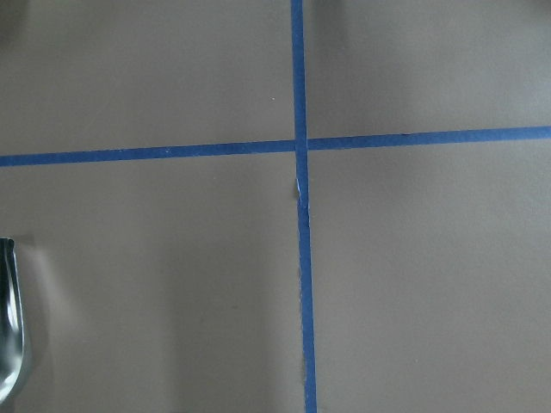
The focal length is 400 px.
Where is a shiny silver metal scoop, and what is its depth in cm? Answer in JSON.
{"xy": [14, 346], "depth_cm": 35.4}
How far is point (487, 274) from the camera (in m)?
0.329
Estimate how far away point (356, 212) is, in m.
0.338
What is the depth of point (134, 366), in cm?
35.4
